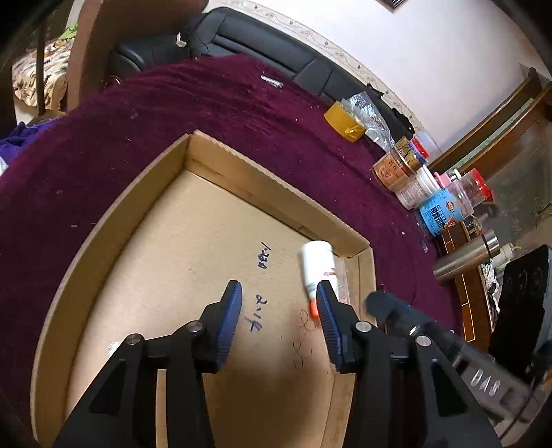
(1) Which one is closer to the lens, the surface at [127, 345] or the surface at [126, 207], in this image?
Solution: The surface at [127, 345].
(2) Which one is closer to the lens, the surface at [121, 339] or the surface at [393, 111], in this image?
Solution: The surface at [121, 339].
(3) Which one is closer to the lens, the surface at [321, 261] or the surface at [345, 85], in this image?
Solution: The surface at [321, 261].
(4) Does the gap between the lens and the surface at [160, 161] exceed 6 in? True or false?
Solution: False.
